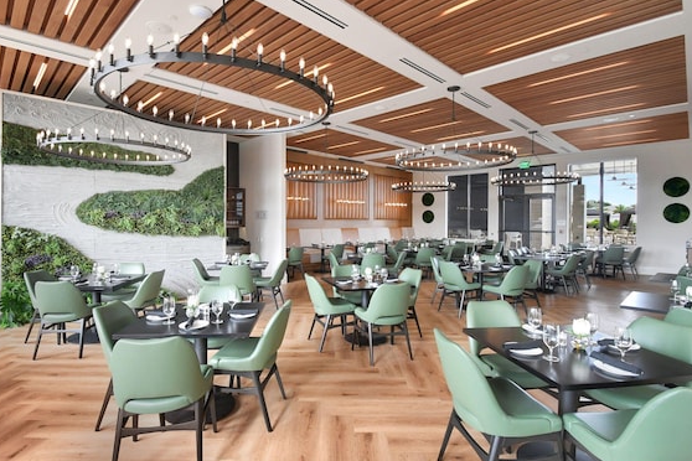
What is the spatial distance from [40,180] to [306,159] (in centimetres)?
765

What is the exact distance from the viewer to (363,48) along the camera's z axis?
4.90 m

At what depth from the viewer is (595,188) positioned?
12.9 metres

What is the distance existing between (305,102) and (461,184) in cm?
1025

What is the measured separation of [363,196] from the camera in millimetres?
15009

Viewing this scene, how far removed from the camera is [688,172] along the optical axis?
1129cm

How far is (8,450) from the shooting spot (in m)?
2.78

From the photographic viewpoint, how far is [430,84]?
20.7ft

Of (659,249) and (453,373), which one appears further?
(659,249)

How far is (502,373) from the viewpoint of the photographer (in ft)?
9.80

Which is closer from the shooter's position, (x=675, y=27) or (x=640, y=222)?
(x=675, y=27)

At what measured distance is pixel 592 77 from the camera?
6070 millimetres

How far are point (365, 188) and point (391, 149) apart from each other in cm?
300

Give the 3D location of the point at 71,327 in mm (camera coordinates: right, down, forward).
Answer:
(-4390, 1549, 6066)

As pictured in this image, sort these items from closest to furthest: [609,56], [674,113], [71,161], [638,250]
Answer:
1. [609,56]
2. [71,161]
3. [674,113]
4. [638,250]

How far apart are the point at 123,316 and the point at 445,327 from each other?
4.51 metres

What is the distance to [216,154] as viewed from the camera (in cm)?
846

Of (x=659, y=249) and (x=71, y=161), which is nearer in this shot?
(x=71, y=161)

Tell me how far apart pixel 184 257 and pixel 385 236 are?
9192 mm

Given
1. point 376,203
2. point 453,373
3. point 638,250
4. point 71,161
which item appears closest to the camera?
point 453,373

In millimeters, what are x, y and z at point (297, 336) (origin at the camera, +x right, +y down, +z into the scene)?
(-709, 1514, 5516)

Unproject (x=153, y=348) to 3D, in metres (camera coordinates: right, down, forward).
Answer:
(-1.15, 0.70, 2.28)

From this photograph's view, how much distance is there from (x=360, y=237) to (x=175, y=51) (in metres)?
12.3
